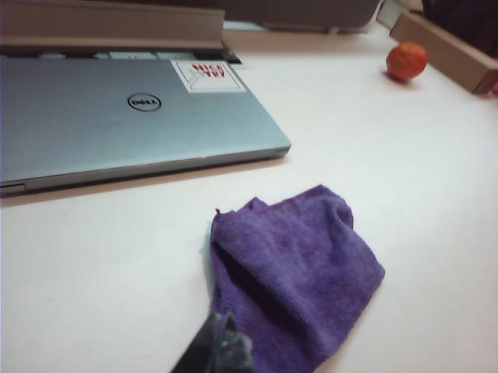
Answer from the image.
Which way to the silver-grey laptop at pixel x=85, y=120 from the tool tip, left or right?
left
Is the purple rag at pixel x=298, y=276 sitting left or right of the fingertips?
right
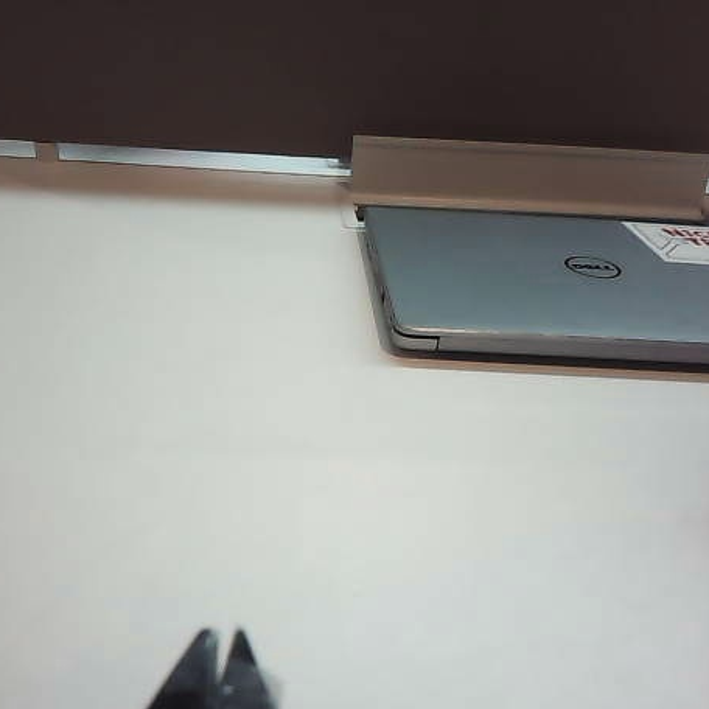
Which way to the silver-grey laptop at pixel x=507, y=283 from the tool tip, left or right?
right
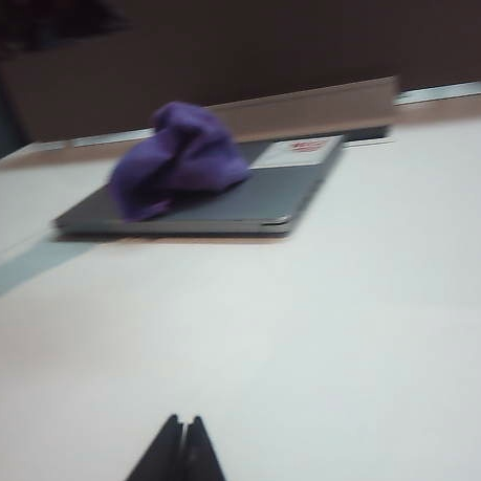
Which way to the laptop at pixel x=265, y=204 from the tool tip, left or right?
right
